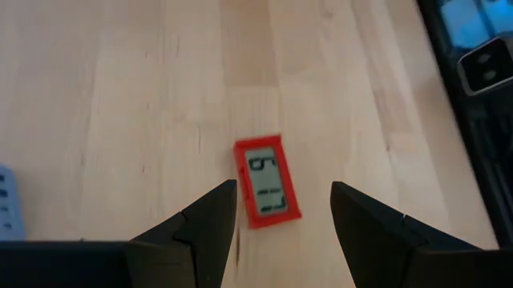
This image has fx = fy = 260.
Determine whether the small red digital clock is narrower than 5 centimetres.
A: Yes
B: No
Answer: A
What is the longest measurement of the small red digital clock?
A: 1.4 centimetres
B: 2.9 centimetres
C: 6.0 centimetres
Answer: C
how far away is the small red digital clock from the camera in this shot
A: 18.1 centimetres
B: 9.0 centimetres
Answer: A
